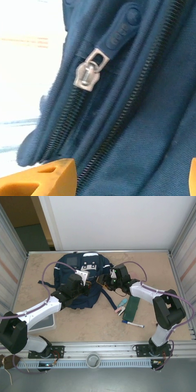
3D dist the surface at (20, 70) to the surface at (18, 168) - 27.1 centimeters
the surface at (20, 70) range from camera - 65.8 centimeters
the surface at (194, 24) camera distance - 11.8 centimeters
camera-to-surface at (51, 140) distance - 13.8 centimeters
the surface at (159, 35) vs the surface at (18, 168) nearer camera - the surface at (159, 35)
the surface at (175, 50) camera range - 12.3 centimeters
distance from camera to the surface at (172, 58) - 12.5 centimeters
